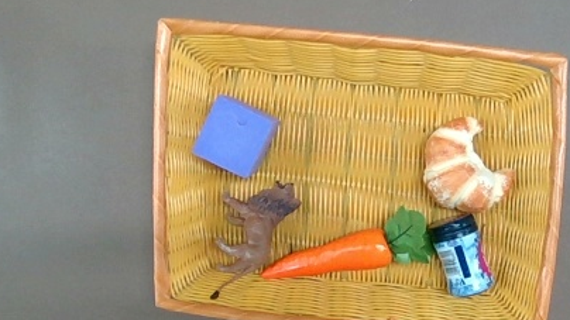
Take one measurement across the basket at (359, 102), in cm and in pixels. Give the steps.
True span ~ 39.4 cm
Edges: (154, 166), (560, 201)
Span in pixels = sqrt((560 - 154)**2 + (201 - 166)**2) = 408 px
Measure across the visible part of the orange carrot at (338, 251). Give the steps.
True span ~ 11.9 cm
Edges: (279, 259), (389, 246)
Span in pixels = sqrt((389 - 279)**2 + (259 - 246)**2) = 111 px
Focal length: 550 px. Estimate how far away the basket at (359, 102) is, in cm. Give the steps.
Distance = focal length * true span / span in pixels = 550 * 39.4 / 408 = 53.1 cm
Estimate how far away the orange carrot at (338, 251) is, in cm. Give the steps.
Distance = focal length * true span / span in pixels = 550 * 11.9 / 111 = 59.0 cm
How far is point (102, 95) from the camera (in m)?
0.589
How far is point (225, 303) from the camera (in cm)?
54.8
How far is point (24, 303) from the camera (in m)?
0.613
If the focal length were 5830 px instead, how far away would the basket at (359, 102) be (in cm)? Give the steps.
Distance = focal length * true span / span in pixels = 5830 * 39.4 / 408 = 563.0 cm
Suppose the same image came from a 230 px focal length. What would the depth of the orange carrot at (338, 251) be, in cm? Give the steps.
Distance = focal length * true span / span in pixels = 230 * 11.9 / 111 = 24.7 cm
